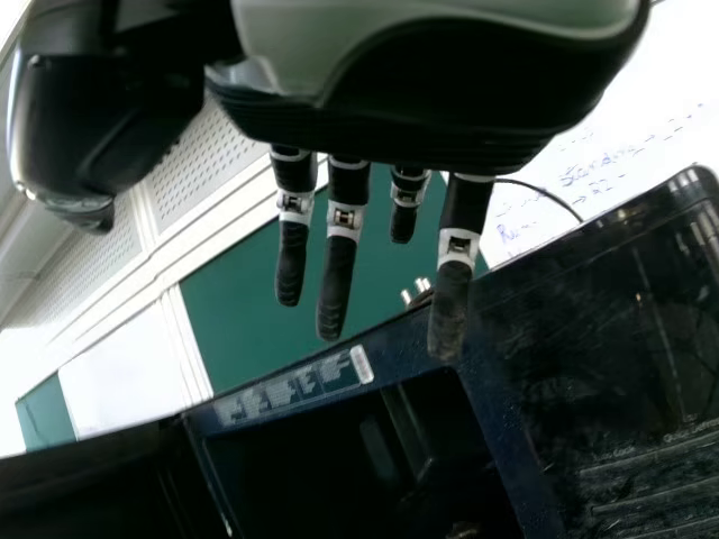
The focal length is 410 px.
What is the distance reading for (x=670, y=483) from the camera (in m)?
0.099

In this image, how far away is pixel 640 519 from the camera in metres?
0.103
